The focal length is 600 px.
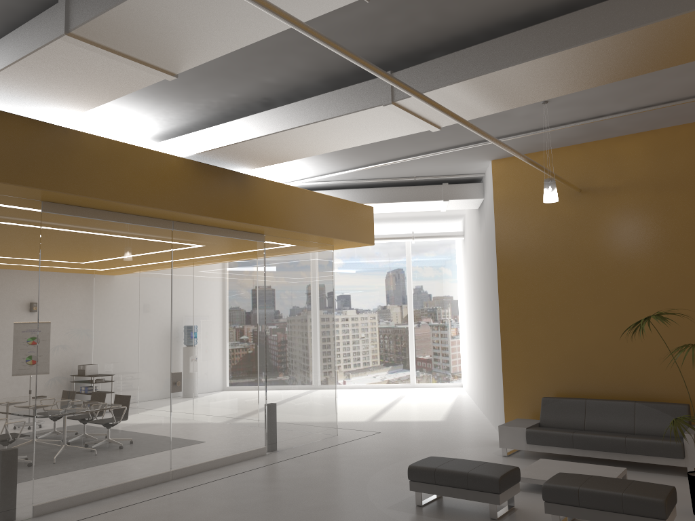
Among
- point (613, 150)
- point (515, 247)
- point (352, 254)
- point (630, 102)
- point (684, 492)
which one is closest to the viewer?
point (684, 492)

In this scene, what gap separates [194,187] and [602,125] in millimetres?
5518

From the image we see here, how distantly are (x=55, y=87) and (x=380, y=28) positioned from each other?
9.91 ft

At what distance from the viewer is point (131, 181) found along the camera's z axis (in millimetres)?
6819

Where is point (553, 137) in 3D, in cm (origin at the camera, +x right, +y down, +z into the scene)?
(298, -178, 871)

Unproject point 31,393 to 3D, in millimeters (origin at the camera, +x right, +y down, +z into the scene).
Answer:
(-3264, 1378, 6218)

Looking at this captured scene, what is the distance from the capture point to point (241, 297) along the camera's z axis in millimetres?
8740

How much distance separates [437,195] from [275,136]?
4.89 meters

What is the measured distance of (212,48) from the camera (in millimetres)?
4825

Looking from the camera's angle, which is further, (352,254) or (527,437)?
(352,254)

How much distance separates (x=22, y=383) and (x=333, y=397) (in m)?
5.26

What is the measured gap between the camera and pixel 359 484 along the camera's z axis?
7.12 metres

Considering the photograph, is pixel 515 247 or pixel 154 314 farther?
pixel 515 247

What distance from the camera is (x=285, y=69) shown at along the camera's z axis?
6185 mm

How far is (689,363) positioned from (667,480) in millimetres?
1798

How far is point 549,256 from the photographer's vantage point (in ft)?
30.2

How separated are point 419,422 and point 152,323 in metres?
5.94

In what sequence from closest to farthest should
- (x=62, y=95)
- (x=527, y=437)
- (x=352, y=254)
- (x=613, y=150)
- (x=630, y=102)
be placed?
(x=62, y=95) → (x=630, y=102) → (x=527, y=437) → (x=613, y=150) → (x=352, y=254)

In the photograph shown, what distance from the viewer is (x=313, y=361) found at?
32.5 feet

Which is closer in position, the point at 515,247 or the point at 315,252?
the point at 515,247

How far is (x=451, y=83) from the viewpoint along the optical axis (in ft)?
18.0

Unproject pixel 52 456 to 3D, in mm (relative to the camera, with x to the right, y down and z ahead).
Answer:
(-3111, 2066, 6350)

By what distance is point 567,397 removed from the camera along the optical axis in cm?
890
